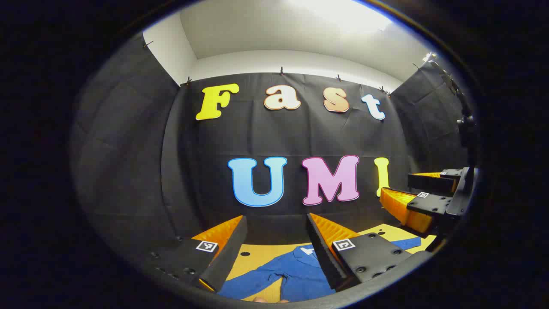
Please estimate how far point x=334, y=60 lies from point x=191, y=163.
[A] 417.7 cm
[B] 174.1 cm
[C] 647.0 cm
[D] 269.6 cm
[B]
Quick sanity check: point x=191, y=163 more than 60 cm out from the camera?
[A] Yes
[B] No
[A]
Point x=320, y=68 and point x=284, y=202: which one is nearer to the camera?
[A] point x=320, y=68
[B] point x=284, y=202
[B]
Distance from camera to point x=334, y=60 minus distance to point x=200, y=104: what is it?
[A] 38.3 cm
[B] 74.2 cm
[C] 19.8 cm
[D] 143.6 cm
[C]
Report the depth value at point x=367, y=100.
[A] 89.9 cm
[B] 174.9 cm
[A]
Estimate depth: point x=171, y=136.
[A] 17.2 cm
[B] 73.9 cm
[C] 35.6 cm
[B]
